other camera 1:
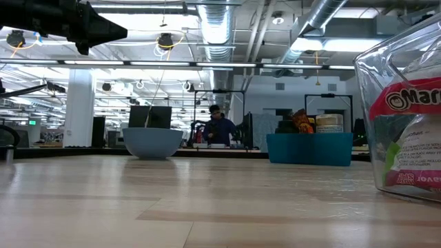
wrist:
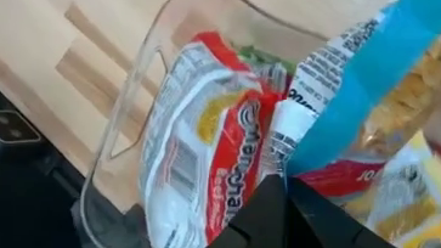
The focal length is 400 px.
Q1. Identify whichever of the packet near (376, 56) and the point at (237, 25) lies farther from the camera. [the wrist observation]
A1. The point at (237, 25) is deeper.

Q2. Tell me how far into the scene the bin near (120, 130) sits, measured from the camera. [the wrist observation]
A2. Somewhere near 35.9cm.

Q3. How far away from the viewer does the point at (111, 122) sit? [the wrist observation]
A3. Approximately 36.1cm.

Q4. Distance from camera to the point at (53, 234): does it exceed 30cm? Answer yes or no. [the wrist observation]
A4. Yes.

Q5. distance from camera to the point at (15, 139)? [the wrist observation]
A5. 34.7cm from the camera.

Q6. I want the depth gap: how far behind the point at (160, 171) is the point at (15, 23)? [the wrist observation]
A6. I'd say 16.8cm.

